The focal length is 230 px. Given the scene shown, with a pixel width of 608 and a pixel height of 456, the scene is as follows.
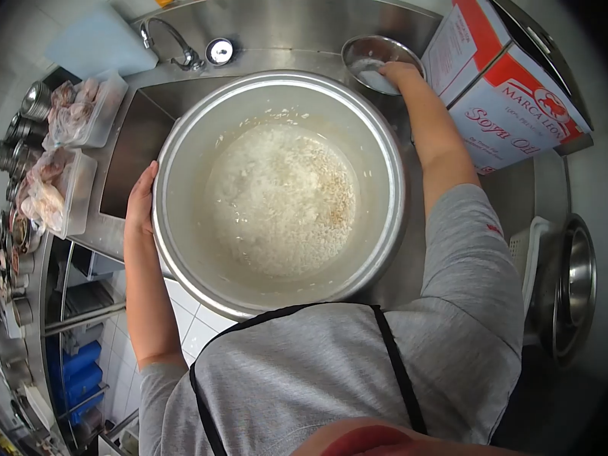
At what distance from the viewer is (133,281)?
266 millimetres

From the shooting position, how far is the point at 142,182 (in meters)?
0.287

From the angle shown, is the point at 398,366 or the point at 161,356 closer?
the point at 398,366

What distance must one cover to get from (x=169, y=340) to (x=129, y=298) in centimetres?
8.8

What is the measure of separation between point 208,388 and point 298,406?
8.7cm

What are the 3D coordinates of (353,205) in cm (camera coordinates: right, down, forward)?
(9.7, -4.3, 44.8)

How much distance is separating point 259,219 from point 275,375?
1.020 ft

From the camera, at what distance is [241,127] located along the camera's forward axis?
0.419m

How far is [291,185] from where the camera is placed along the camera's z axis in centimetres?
44.1

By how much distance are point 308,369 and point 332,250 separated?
0.277 metres

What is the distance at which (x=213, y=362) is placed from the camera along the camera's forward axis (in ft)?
0.635

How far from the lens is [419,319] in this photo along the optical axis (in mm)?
165

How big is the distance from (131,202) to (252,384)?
30.3 cm

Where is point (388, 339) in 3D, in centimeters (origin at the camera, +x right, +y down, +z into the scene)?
(7.9, 10.1, 18.7)

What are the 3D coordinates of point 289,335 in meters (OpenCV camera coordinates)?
(-0.014, 0.111, 0.224)

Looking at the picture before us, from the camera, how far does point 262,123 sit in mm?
436

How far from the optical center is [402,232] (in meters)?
0.284

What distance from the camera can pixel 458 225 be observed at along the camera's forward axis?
0.608ft

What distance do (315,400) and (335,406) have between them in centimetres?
1.8
